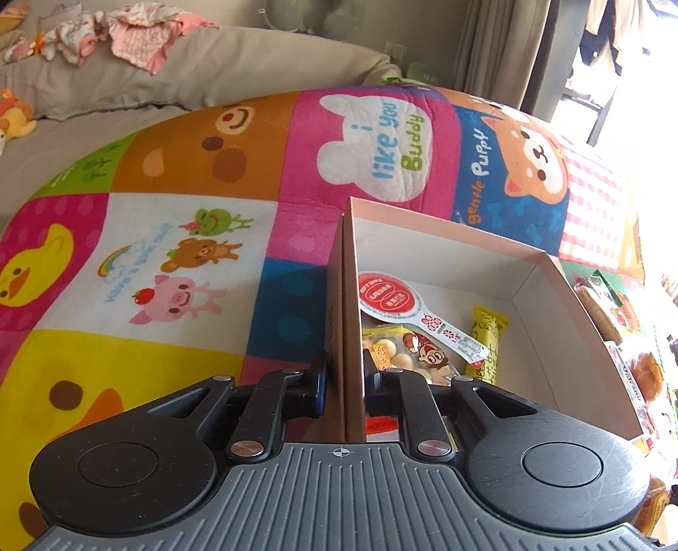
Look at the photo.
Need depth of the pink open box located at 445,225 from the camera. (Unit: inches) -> 9.0 inches.
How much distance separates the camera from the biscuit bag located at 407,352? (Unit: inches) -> 7.6 inches.
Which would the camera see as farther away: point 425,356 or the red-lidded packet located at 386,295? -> The red-lidded packet located at 386,295.
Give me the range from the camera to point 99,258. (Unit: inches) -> 9.8 inches.
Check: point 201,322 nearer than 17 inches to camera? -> Yes.
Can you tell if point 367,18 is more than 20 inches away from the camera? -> Yes.
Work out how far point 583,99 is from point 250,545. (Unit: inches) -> 115.6 inches.
